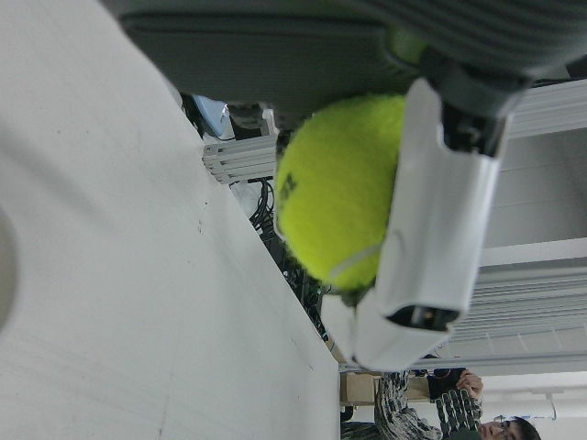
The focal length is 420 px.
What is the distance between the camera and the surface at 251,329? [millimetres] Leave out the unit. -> 764
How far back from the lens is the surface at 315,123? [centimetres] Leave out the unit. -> 10.9
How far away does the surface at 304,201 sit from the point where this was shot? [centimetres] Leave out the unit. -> 11.0
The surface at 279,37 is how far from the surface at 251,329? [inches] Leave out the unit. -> 28.4
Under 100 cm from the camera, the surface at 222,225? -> yes
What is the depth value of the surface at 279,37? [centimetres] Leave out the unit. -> 8.6
